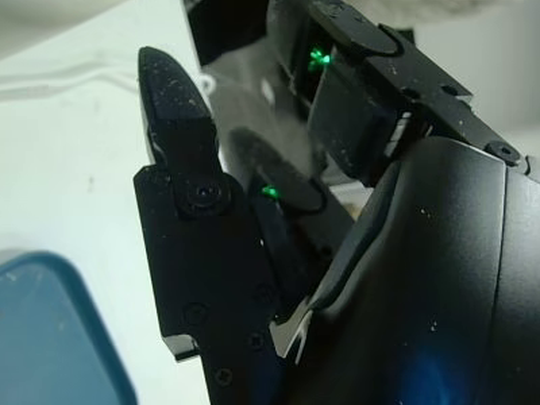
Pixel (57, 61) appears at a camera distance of 320 mm.
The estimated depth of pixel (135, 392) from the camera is 310 mm.
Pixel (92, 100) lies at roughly 348 mm from the camera.
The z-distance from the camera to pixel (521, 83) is 3228 mm.
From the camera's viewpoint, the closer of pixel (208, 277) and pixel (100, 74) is pixel (208, 277).
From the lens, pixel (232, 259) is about 81 mm away.
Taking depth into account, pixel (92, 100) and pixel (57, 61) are 38 mm apart.
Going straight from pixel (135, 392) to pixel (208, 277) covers 281 mm.
